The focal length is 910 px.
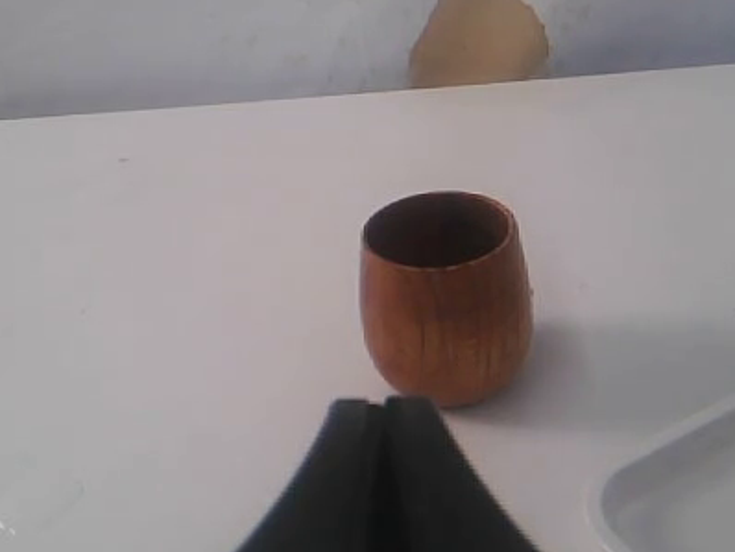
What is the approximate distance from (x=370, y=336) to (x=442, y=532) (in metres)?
0.311

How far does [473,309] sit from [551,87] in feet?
1.377

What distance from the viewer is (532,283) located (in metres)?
0.487

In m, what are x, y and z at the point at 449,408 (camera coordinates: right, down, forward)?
(0.036, 0.058, 0.407)

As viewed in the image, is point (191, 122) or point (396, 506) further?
point (191, 122)

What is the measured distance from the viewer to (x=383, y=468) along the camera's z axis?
0.320 ft

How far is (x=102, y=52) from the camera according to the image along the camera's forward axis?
799 mm

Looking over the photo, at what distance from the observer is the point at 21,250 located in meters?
0.592

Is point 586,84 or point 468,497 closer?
point 468,497

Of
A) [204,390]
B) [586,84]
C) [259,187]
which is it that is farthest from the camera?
[586,84]

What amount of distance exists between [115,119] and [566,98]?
382mm

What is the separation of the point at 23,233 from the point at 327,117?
25.5 cm

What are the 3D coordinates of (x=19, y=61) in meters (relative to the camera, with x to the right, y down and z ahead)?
(-0.314, -0.193, 0.812)

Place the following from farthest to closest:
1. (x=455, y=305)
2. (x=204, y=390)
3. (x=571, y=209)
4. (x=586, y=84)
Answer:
(x=586, y=84), (x=571, y=209), (x=204, y=390), (x=455, y=305)

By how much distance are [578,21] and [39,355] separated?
0.501 m

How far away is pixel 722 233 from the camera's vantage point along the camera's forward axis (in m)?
0.509

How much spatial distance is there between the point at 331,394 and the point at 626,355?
0.138 meters

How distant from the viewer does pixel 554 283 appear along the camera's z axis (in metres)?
0.485

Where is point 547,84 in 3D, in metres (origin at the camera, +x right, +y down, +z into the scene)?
(0.148, -0.158, 0.740)

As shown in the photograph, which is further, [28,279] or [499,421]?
[28,279]

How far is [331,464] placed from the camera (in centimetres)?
9.7

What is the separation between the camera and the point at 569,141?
0.639 m

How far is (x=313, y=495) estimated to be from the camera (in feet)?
0.297
